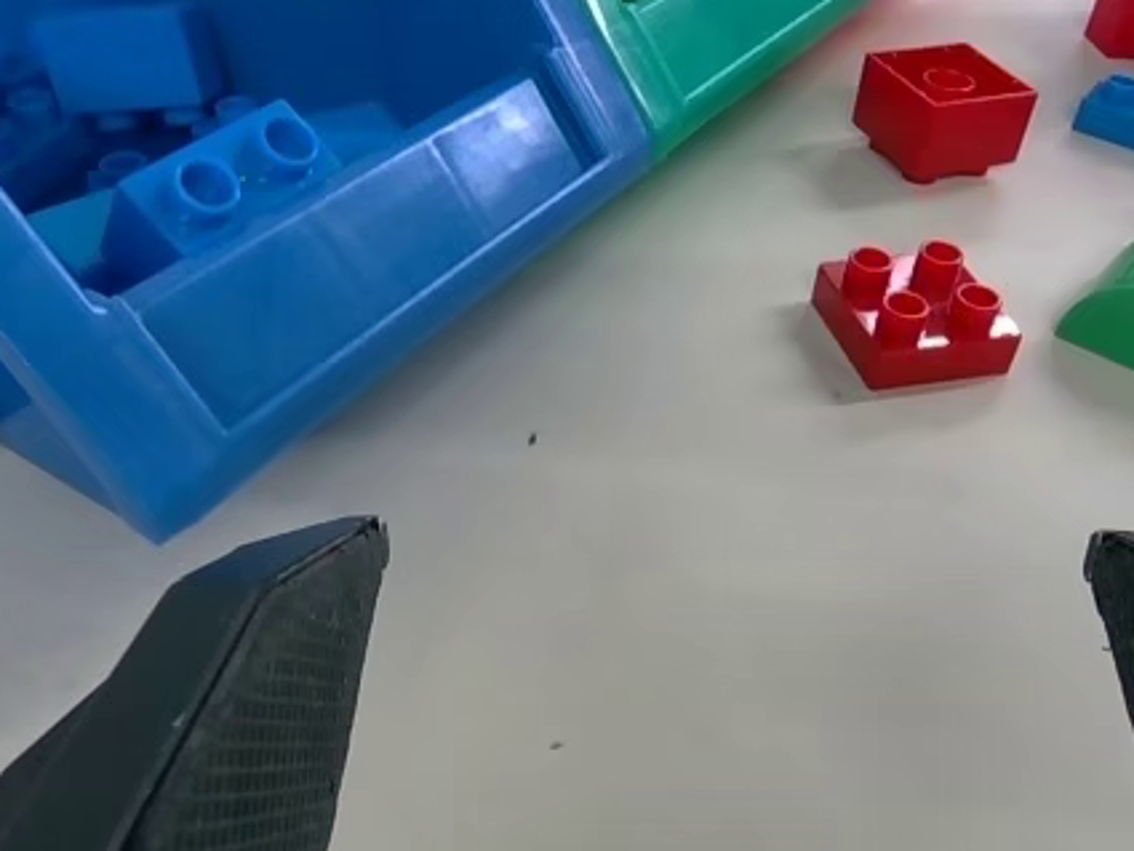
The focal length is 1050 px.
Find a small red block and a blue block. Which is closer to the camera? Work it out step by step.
Small red block: at (943, 110), depth: about 24.6 cm
Blue block: at (1121, 116), depth: about 28.4 cm
Compare the depths: 24.6 < 28.4
Closer to the camera: small red block
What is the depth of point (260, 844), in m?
0.071
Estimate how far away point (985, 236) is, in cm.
24.8
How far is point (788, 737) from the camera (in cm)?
14.2
